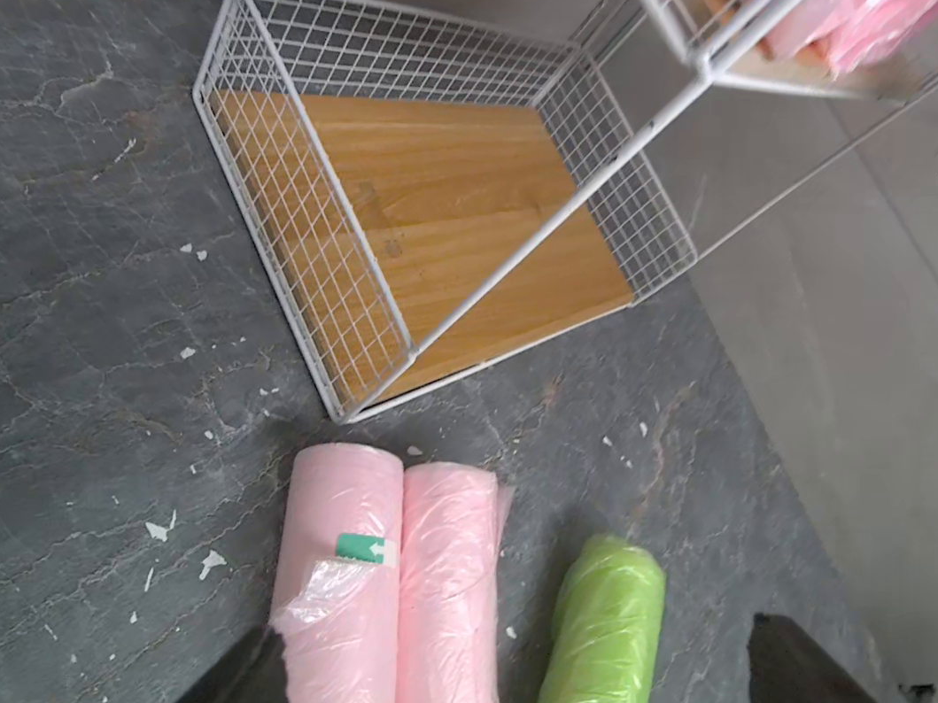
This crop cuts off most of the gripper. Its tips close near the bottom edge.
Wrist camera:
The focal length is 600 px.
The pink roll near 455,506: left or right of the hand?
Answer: left
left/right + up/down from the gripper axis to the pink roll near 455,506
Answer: left 3.1 centimetres; down 10.8 centimetres
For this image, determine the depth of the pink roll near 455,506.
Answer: 27.9 centimetres
